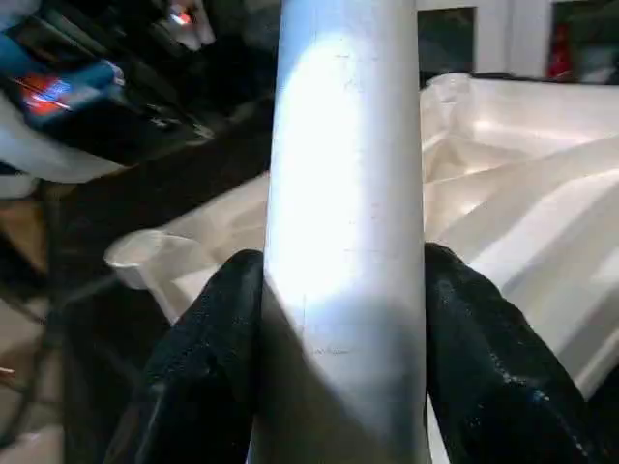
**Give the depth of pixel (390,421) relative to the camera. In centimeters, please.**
7.5 centimeters.

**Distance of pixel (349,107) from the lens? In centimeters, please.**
Maybe 9.2 centimeters.

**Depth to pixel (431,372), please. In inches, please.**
I'd estimate 3.3 inches.

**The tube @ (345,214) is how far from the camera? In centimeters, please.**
Looks like 8.5 centimeters.

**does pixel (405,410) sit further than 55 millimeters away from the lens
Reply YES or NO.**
YES.

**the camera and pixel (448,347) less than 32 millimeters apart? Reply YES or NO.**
NO.

